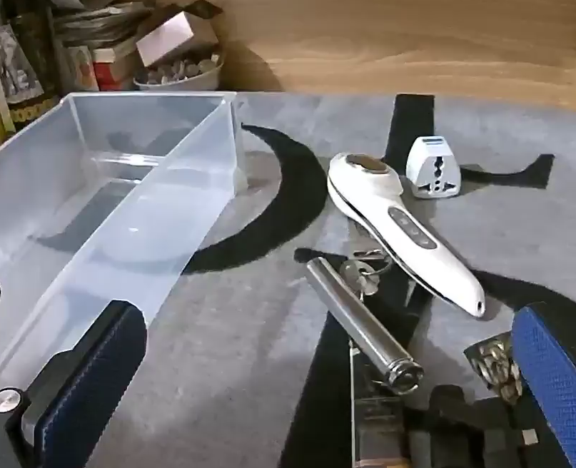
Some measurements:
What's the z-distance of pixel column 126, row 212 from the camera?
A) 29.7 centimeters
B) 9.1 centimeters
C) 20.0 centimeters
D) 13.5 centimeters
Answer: C
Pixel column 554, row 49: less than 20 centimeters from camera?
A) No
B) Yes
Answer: A
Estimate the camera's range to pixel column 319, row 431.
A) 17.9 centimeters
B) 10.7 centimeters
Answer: A
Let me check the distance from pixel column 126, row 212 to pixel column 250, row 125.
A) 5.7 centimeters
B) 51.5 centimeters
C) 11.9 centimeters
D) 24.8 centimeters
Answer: D
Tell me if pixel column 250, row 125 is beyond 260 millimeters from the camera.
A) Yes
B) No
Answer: A
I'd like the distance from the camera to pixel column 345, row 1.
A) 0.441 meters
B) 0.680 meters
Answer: A
